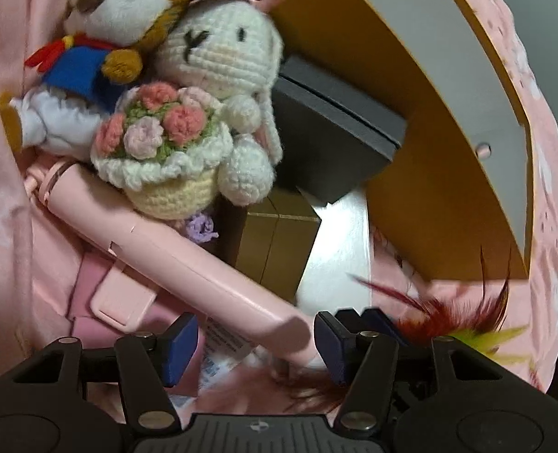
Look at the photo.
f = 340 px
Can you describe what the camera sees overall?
A jumble of objects lies on pink fabric, including crocheted toys, a long pink bar, a black box and a large tan board-like piece with a curved edge. Black gripper parts show along the bottom, and something with red and yellow-green feathery strands is at the right.
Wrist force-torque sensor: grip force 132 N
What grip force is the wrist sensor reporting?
The wrist sensor reports a grip force of 132 N.
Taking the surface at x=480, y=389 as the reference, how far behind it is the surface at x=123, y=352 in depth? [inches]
0.9 in
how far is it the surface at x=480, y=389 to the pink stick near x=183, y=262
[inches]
4.7 in
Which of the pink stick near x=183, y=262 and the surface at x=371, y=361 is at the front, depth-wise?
the surface at x=371, y=361
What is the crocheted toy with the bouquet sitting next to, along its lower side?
A long pink bar-shaped object
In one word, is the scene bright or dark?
Bright
